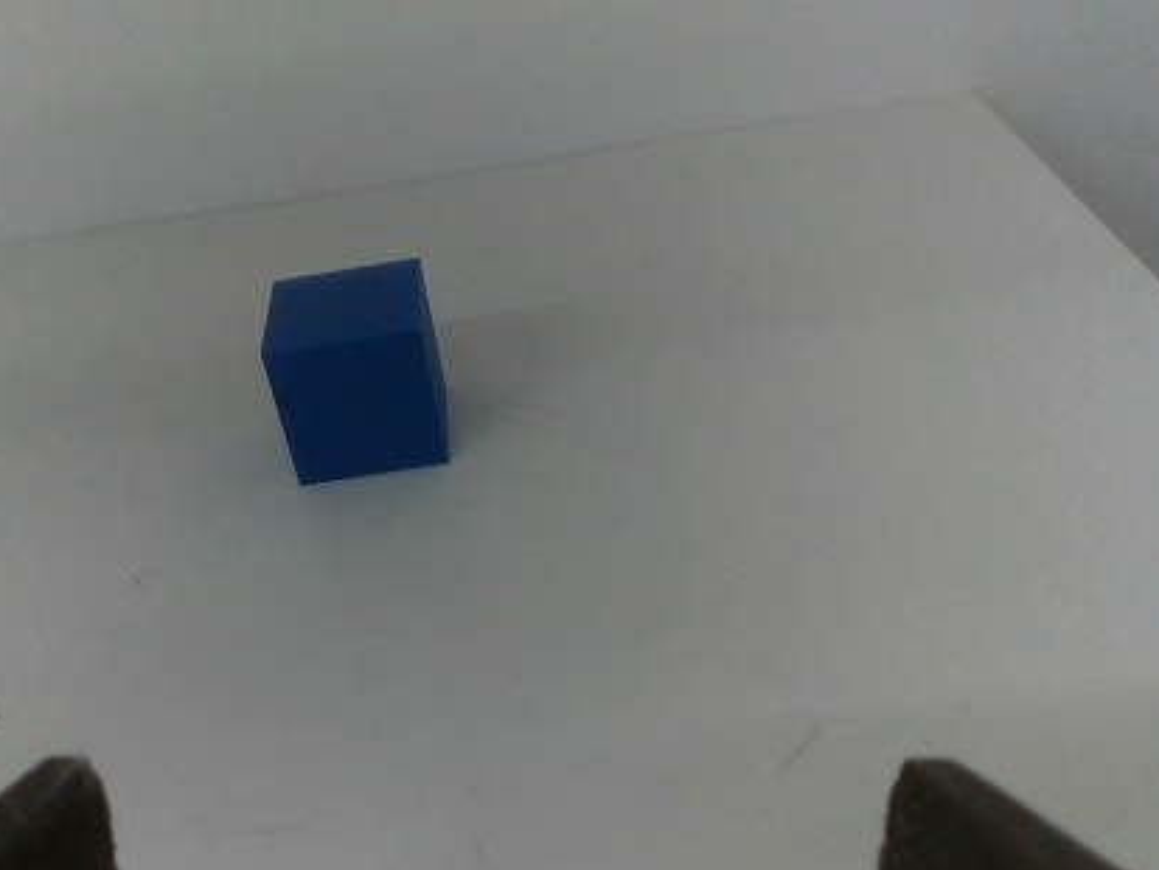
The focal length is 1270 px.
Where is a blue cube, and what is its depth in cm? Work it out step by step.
Location: (354, 369)
Edges: (336, 274), (370, 473)
Size in pixels = sqrt((370 - 336)**2 + (473 - 274)**2) = 202 px
Actual size ~ 6.9 cm
Depth = focal length * actual size / size in pixels = 1270 * 6.9 / 202 = 43.4 cm
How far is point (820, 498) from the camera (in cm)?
37.0
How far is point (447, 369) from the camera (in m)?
0.47
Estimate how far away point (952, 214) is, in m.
0.50
